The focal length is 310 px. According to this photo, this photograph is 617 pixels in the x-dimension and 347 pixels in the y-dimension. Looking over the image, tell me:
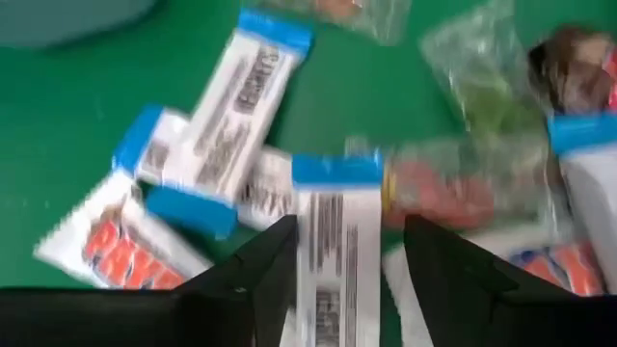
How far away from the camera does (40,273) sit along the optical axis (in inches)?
5.22

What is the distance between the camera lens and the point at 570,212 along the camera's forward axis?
103 mm

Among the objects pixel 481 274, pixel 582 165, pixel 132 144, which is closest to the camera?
pixel 481 274

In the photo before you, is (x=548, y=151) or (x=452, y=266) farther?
(x=548, y=151)

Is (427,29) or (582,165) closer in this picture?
(582,165)

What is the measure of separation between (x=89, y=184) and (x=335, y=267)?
0.375 ft

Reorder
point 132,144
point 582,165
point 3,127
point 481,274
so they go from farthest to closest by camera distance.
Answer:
1. point 3,127
2. point 132,144
3. point 582,165
4. point 481,274

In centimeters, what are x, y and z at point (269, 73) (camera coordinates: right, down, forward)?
(-1.7, -4.2, 12.8)

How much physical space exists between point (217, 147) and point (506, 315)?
0.101 metres

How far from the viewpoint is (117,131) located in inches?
5.46

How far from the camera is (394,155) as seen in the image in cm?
12.0

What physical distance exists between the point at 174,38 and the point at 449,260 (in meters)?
0.145

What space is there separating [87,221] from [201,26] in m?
0.096

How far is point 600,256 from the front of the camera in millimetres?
96

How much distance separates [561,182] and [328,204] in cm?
7.9

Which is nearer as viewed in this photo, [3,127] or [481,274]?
[481,274]

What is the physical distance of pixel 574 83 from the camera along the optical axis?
105mm

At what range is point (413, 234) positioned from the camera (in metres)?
0.095

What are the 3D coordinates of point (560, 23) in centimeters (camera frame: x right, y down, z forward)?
(10.3, -6.3, 12.7)

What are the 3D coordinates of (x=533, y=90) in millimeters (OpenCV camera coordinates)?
(81, -31, 112)

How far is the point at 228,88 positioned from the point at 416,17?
0.085 meters

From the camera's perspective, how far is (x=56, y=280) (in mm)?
131

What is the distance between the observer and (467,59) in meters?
0.122
